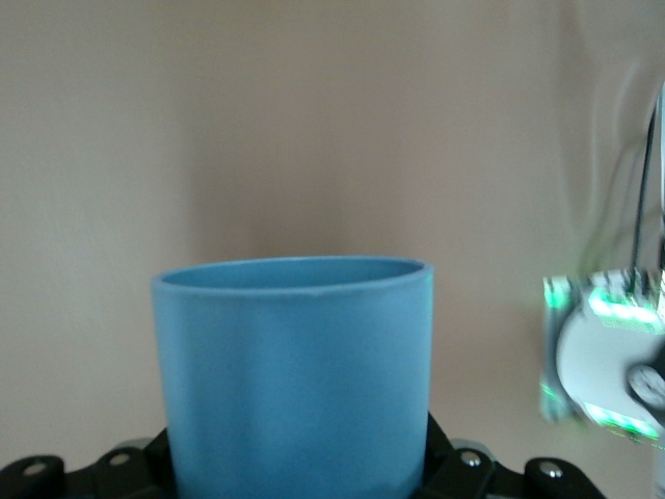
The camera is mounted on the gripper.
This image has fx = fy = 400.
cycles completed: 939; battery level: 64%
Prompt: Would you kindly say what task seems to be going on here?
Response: The gripper appears to be grasping or holding a cup.

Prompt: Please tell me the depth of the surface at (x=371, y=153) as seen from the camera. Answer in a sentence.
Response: The surface at (x=371, y=153) sits 43.1 centimeters from the camera.

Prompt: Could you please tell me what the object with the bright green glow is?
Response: A pale device with a round dark part

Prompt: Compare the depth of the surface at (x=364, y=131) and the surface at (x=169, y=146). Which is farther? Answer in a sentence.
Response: When the surface at (x=364, y=131) and the surface at (x=169, y=146) are compared by camera distance, the farther is the surface at (x=364, y=131).

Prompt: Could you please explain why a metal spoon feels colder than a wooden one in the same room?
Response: Metal conducts heat away from your hand faster than wood does.

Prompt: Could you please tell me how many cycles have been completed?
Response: 939 cycles

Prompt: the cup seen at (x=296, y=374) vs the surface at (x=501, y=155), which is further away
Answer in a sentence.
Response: In terms of distance to the camera, between the cup seen at (x=296, y=374) and the surface at (x=501, y=155) the larger belongs to the surface at (x=501, y=155).

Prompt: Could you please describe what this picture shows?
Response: A plain blue cup stands close to the camera between black gripper parts, with a pale wall behind it and a blurry device with glowing green lights on the right.

